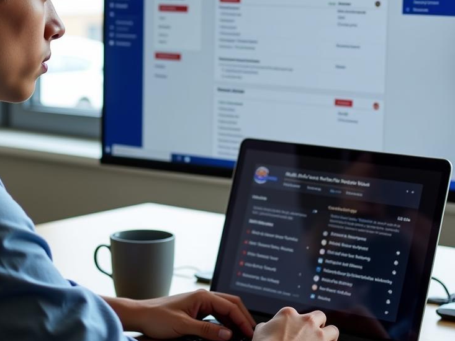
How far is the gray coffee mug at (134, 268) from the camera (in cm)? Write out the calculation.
Opposite edges: (93, 261), (174, 261)
True size ≈ 10.2 cm
Size in the image = 174 - 93 = 81 px
Focal length ≈ 1450 px
Depth = focal length * true size / size in the image = 1450 * 10.2 / 81 = 182.6 cm
